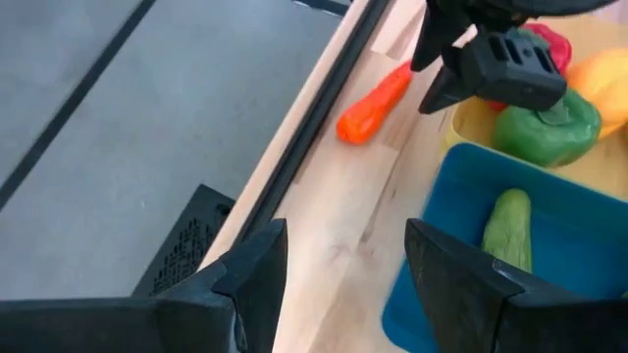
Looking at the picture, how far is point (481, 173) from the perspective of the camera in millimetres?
320

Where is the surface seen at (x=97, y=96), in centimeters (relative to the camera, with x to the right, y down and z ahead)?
(-105.0, -39.8, 150.5)

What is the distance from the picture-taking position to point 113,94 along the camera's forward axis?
1.50 m

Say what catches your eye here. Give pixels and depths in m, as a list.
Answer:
- dark frame rail [324, 108]: 0.374 m

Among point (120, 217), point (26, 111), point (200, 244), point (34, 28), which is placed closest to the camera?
point (200, 244)

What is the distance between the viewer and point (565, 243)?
0.32m

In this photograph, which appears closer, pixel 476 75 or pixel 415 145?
pixel 476 75

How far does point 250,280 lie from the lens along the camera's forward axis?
0.07 meters

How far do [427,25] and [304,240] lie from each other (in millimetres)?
236

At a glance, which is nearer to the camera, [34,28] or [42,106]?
[42,106]

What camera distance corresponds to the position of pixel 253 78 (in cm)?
145.0

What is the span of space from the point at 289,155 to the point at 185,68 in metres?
1.40

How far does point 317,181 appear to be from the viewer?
1.188 ft

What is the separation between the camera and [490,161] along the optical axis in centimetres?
29.8

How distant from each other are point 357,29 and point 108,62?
1644 mm

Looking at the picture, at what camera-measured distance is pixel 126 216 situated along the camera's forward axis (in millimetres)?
1288

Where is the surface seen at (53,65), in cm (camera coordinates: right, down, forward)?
(-133.6, -58.1, 159.3)

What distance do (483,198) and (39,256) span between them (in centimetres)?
161.9
